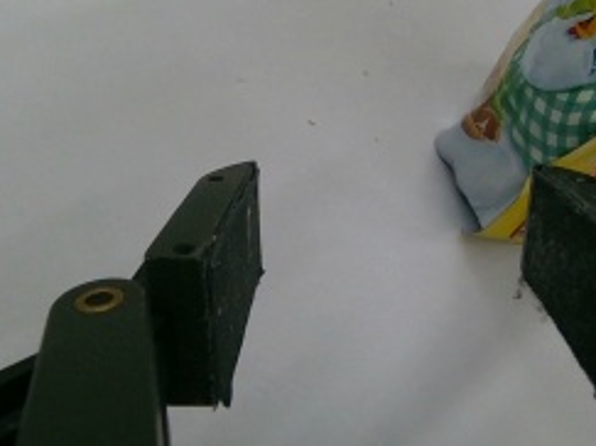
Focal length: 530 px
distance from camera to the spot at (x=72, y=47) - 0.204 m
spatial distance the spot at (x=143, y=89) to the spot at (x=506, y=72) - 0.132 m
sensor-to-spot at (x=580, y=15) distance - 0.152 m
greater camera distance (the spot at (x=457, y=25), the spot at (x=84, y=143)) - the spot at (x=457, y=25)
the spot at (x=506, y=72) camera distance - 0.178 m
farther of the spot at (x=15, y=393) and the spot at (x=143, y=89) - the spot at (x=143, y=89)
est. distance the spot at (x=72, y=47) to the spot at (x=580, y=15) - 0.179 m
